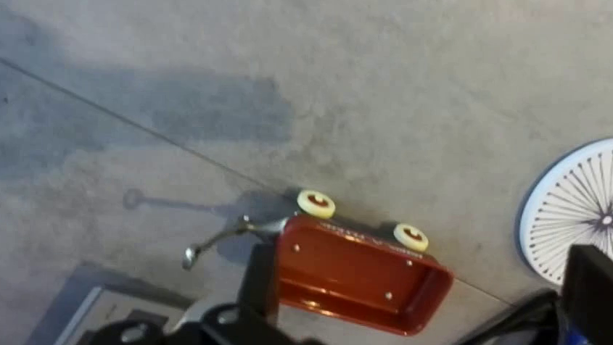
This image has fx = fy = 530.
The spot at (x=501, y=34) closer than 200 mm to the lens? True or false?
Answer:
False
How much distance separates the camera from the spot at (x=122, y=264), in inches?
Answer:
12.4 in
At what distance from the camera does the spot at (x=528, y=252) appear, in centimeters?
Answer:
32.5 cm
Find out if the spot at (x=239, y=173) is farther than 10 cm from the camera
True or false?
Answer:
True
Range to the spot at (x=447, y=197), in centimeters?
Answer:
31.4 cm
